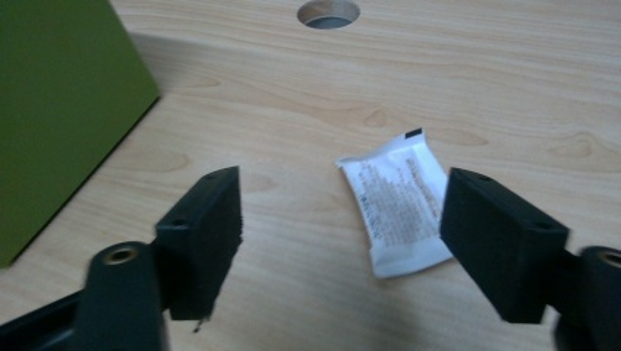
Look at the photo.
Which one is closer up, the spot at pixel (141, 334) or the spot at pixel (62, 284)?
spot at pixel (141, 334)
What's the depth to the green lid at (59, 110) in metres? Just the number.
0.145
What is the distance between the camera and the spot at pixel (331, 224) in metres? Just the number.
0.143
